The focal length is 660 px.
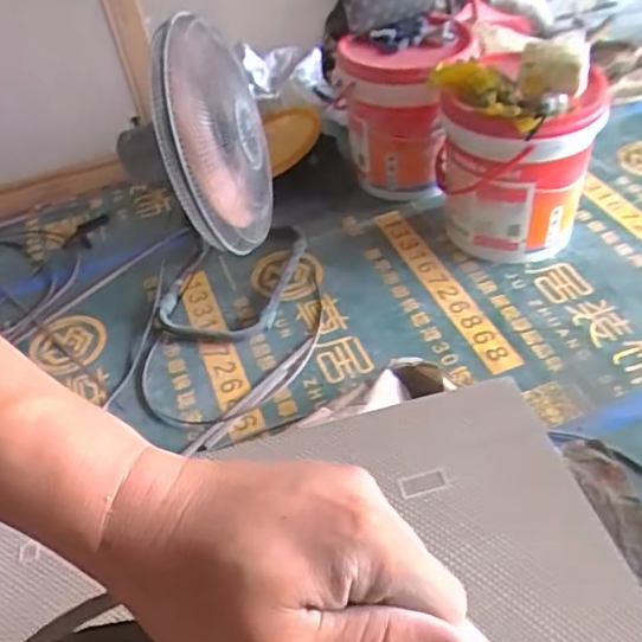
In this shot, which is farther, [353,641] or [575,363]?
[575,363]

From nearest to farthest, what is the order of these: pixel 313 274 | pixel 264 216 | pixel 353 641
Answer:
pixel 353 641, pixel 264 216, pixel 313 274

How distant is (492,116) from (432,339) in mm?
456

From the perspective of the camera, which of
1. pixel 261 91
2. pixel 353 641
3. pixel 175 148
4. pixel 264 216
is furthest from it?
pixel 261 91

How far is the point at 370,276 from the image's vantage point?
59.05 inches

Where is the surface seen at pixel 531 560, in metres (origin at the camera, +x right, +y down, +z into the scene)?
(0.194, 0.221, 0.612)

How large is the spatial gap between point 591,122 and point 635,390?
1.669 feet

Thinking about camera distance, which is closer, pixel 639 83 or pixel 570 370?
pixel 570 370

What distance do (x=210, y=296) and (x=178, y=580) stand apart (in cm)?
127.0

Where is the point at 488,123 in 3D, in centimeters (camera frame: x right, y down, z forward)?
(32.8, -38.6, 129.9)

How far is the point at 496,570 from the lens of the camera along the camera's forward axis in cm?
61.3

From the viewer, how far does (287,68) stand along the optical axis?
1939mm

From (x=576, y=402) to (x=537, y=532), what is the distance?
61.5cm

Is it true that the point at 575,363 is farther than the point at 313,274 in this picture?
No

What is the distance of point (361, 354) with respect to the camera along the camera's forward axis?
1310mm

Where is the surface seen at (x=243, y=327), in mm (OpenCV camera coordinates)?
(-160, 13, 1367)

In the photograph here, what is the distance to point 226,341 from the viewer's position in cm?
133.9

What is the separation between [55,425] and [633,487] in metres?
0.995

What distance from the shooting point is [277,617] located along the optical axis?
0.651 ft

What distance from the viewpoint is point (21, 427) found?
0.219 m

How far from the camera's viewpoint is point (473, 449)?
70.8cm

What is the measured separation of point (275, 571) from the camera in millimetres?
201

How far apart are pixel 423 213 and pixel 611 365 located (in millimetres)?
565
